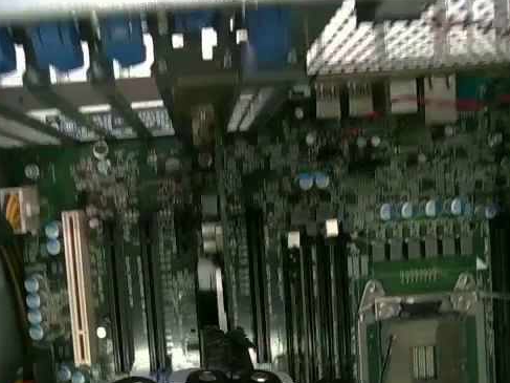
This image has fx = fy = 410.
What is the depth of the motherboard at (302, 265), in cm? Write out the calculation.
Physical span ≈ 27.4 cm
Edges: (25, 286), (494, 252)
Span in pixels = √((494 − 25)² + (286 − 252)²) = 470 px
Depth = focal length × physical span ÷ span in pixels = 410 × 27.4 ÷ 470 = 23.9 cm
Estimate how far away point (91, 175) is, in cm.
23.8
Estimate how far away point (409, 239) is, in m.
0.240
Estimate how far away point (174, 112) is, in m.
0.180
